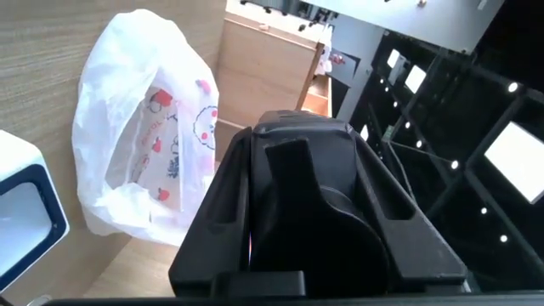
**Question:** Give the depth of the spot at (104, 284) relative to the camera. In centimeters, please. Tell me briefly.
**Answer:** The range from the camera to the spot at (104, 284) is 49.8 centimeters.

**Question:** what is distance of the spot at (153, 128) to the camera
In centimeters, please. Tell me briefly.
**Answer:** Along the camera's viewing axis, the spot at (153, 128) is 50.9 centimeters out.

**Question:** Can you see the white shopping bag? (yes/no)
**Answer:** Yes

